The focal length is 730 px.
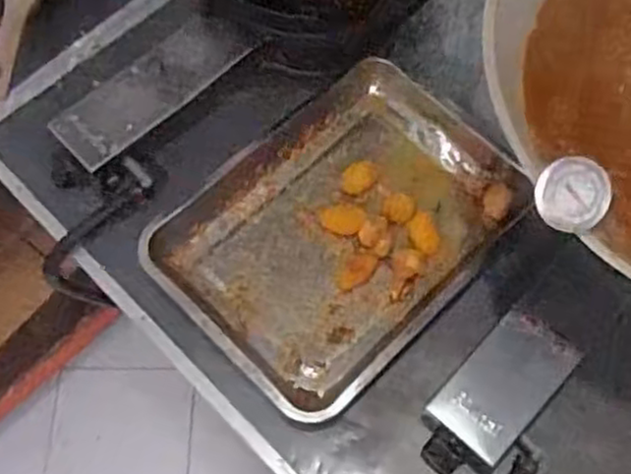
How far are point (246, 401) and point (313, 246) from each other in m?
0.190

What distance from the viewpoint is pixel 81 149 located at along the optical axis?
78.7 centimetres

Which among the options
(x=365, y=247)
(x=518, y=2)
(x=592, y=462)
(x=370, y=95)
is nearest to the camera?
(x=518, y=2)

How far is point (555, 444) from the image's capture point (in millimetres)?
713

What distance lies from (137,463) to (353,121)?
3.138 feet

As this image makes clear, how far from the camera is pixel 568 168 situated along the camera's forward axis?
1.693 ft

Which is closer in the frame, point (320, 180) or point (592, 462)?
point (592, 462)

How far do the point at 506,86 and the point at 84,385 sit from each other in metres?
1.189

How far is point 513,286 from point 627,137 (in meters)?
0.203

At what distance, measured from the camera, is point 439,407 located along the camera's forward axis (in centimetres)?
68.0

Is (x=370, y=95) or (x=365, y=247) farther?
(x=370, y=95)

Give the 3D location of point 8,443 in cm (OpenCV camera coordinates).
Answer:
(-61.1, 41.3, 145.4)

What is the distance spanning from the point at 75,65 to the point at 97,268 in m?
0.281

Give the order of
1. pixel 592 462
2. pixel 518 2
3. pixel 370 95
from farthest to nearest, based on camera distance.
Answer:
pixel 370 95, pixel 592 462, pixel 518 2

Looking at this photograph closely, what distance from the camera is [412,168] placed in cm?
86.2

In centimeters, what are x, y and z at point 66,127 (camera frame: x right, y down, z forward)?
(-26.5, -11.6, 79.3)

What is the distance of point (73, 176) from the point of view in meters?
0.814

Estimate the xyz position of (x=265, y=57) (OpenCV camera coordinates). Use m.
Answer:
(-0.055, -0.201, 0.834)

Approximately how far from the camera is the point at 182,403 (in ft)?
4.961

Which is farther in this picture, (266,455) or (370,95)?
(370,95)

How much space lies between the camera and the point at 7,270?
1374mm

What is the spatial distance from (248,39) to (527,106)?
34.1cm

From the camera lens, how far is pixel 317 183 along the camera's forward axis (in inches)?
33.51
